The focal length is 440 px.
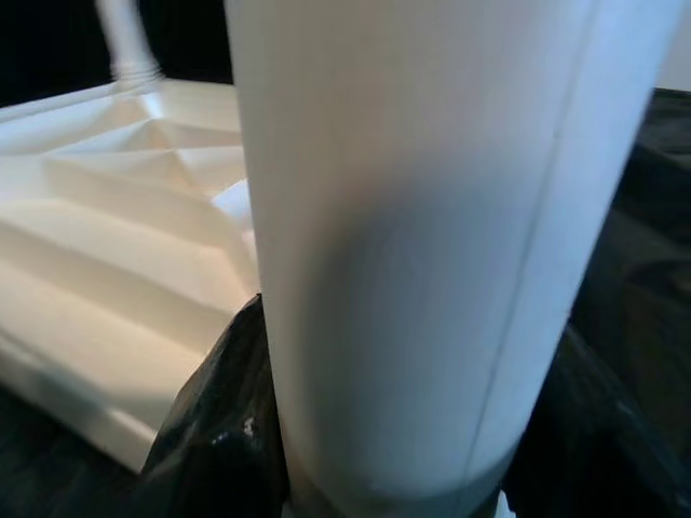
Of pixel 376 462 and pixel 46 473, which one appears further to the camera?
pixel 46 473

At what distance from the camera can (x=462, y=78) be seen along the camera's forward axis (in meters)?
0.043

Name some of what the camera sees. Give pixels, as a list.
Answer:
- leg (421, 248)

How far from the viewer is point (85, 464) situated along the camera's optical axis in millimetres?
134

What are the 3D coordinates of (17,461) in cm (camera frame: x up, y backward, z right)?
(-6.5, -13.5, -10.2)

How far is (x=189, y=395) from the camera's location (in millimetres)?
63

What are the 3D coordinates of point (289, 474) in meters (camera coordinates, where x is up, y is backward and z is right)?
(-0.033, -0.064, -0.008)

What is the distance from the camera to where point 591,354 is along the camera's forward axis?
0.204 ft

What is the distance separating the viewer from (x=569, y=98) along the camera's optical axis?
0.044 metres

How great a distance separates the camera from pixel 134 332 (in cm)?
15.5

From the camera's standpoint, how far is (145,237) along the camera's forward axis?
0.698 feet

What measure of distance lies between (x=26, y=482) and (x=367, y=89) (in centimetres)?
15.6

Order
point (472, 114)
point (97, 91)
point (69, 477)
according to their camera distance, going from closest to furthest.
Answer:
1. point (472, 114)
2. point (69, 477)
3. point (97, 91)

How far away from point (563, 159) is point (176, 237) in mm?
194

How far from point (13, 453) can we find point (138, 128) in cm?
24.7

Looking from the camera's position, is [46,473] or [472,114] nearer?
[472,114]

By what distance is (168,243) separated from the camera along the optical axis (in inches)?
8.11
